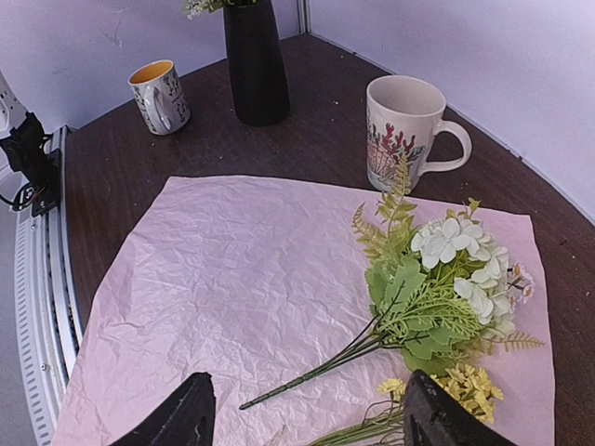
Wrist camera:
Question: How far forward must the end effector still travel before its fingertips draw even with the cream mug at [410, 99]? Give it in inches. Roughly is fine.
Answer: approximately 13 inches

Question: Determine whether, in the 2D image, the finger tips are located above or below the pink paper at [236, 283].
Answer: below

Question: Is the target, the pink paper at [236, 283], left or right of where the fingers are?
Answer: left

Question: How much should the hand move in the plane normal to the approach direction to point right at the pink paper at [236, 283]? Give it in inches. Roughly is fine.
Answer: left 3 inches, down 5 inches

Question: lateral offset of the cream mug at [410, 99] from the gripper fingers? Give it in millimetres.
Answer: right 134 millimetres

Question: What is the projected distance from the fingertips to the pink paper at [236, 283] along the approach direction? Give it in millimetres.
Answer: approximately 227 millimetres

